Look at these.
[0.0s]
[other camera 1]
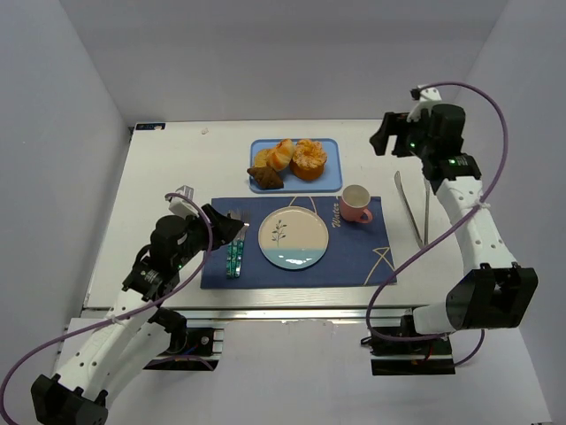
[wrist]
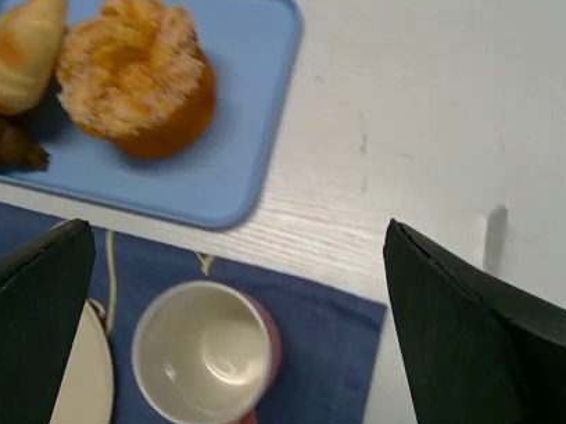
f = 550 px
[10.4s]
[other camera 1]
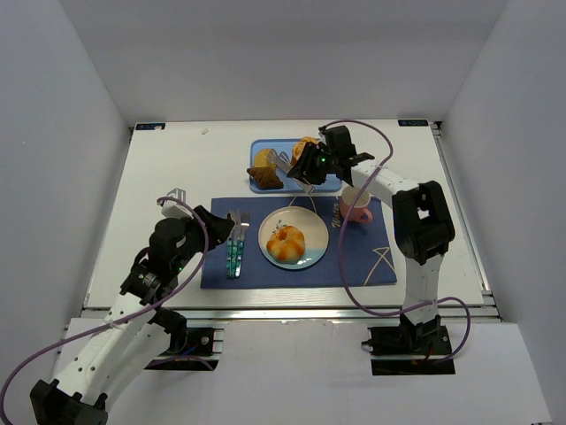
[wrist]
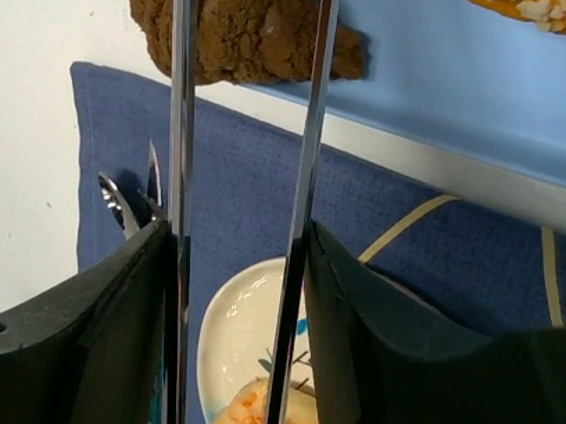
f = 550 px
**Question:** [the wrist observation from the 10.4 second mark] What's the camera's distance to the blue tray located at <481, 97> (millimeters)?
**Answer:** Approx. 188 mm.

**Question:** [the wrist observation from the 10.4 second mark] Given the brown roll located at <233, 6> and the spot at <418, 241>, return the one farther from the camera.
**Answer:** The spot at <418, 241>.

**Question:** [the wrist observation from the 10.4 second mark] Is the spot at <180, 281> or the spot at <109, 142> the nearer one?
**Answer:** The spot at <180, 281>.

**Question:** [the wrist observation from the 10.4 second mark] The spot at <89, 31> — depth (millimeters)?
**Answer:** Approx. 350 mm.

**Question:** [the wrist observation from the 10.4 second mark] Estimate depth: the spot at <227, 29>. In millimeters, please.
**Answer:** Approx. 190 mm.

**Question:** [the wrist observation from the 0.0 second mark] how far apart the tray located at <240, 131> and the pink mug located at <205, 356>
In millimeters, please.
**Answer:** Approx. 190 mm.

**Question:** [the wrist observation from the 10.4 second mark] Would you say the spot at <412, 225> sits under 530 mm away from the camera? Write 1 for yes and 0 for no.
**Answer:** 1

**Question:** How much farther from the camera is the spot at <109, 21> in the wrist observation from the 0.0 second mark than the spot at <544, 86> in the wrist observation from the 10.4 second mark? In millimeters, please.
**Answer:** 231 mm.

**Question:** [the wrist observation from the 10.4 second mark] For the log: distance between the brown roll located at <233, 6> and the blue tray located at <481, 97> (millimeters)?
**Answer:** Approx. 92 mm.

